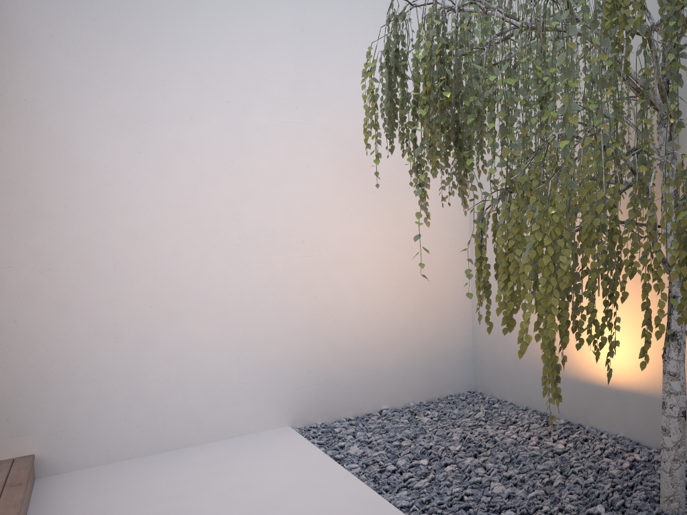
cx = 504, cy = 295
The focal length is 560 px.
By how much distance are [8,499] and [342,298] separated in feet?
6.59

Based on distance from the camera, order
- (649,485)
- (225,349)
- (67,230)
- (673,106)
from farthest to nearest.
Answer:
(225,349) → (67,230) → (649,485) → (673,106)

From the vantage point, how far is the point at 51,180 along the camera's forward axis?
9.75 ft

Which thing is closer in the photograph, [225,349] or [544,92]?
[544,92]

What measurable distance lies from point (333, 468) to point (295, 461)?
0.28 metres

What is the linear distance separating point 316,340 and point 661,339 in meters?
2.27

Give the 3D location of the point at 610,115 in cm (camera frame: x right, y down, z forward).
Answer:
(26, -44, 139)

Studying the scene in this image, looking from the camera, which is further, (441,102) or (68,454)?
(68,454)

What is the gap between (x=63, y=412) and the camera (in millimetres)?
3046

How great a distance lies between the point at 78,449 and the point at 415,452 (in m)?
1.83

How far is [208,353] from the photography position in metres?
3.46

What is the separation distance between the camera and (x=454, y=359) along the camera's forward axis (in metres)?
4.52

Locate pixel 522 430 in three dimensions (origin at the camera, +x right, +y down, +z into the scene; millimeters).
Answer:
(146, 849, 3559)

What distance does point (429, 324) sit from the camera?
436cm

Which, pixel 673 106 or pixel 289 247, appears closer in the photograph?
pixel 673 106

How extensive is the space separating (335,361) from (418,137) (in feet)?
5.75

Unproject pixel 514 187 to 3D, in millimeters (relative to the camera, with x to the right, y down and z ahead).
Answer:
(33, -360, 1876)

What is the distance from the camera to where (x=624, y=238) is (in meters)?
1.47

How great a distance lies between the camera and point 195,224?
3379 mm

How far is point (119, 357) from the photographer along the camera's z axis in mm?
3185

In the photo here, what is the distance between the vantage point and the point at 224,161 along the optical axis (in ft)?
11.3

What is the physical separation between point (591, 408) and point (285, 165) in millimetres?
2539

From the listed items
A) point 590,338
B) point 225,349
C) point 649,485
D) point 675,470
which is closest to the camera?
point 590,338
